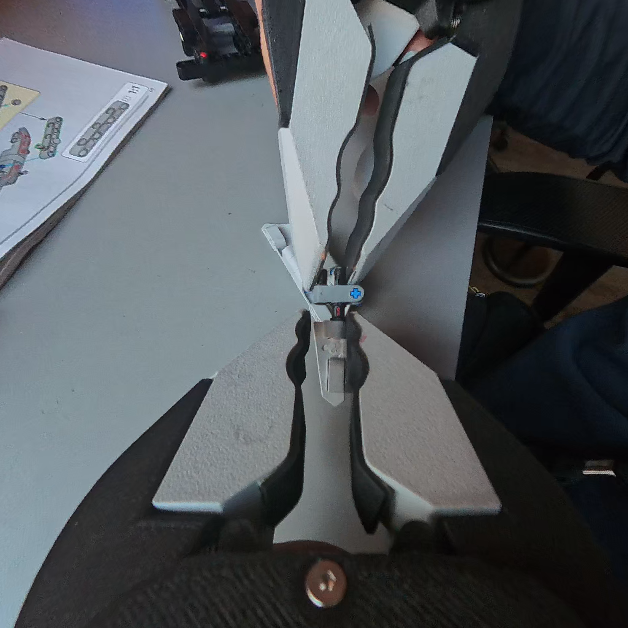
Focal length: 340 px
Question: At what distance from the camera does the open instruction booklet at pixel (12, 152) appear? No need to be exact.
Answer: approximately 23 cm

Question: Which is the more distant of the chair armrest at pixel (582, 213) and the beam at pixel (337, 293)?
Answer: the chair armrest

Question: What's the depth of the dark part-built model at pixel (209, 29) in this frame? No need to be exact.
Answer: approximately 28 cm

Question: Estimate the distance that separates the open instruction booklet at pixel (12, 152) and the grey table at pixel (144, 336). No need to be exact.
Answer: approximately 15 cm

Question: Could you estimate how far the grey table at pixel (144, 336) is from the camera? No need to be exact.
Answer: approximately 17 cm

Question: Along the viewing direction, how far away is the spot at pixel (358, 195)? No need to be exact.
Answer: approximately 23 cm

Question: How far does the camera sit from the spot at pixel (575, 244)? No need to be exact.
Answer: approximately 33 cm

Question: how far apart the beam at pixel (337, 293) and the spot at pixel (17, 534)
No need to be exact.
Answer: approximately 16 cm

